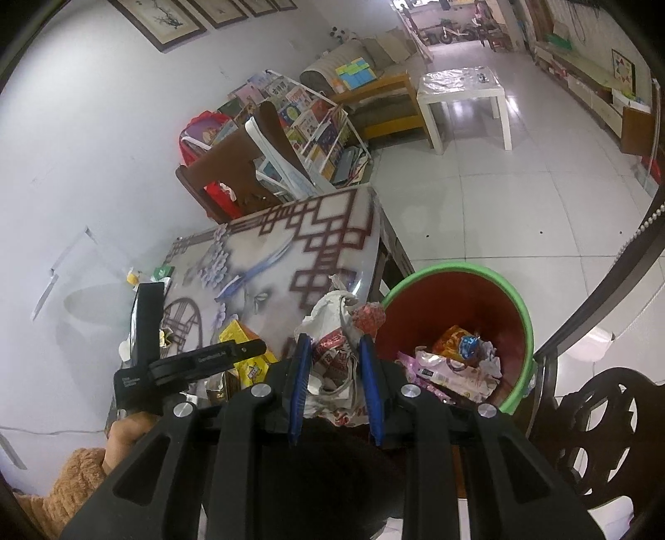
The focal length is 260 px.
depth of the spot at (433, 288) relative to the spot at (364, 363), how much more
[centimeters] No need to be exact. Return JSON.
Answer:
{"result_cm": 28}
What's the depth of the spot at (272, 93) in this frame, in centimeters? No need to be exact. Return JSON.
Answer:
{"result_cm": 120}
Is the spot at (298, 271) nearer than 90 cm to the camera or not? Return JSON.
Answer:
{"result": true}
